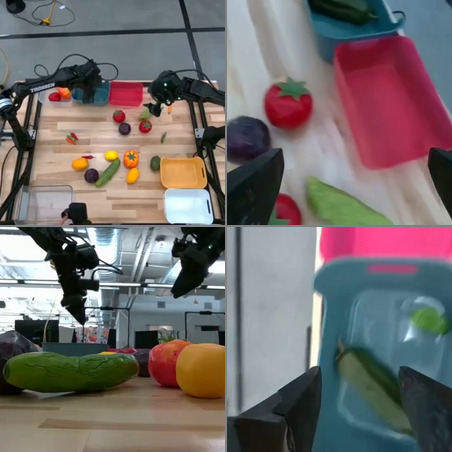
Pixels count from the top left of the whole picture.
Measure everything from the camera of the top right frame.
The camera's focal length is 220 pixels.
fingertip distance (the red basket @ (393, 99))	27.9 cm.
